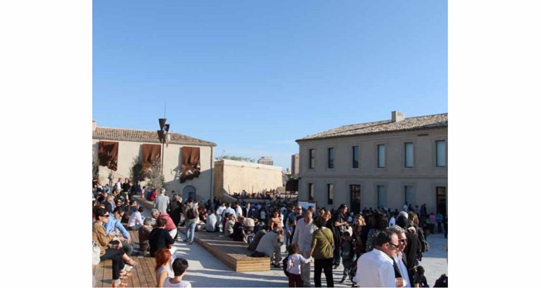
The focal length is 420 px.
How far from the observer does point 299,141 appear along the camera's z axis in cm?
3016

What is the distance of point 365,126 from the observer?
27891 mm

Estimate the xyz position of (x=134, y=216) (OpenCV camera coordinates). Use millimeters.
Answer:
(-3310, 1764, 10148)

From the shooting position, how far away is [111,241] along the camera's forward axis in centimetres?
622

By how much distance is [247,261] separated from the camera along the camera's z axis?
24.3ft

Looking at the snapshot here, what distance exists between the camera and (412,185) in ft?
73.4

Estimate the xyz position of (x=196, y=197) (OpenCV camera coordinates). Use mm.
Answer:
(-6372, 4559, 35688)

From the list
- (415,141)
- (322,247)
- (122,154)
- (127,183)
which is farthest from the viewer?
(122,154)

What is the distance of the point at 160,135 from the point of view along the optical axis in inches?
754

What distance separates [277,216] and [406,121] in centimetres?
1903

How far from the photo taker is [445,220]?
18.3m

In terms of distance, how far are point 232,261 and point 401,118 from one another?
2149 cm

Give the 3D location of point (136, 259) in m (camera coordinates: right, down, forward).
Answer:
(-2.33, 2.01, 7.21)

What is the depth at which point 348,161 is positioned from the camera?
26297 millimetres

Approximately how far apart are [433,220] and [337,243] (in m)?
12.5

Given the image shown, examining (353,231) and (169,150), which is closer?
(353,231)

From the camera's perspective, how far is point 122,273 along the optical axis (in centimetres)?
592

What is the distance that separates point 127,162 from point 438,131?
23.9m

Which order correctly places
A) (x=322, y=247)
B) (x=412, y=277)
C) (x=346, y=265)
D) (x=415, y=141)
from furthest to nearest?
(x=415, y=141), (x=346, y=265), (x=322, y=247), (x=412, y=277)

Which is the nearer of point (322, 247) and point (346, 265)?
point (322, 247)

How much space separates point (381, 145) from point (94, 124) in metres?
23.4

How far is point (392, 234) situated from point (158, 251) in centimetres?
242

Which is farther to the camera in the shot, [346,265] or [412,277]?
[346,265]
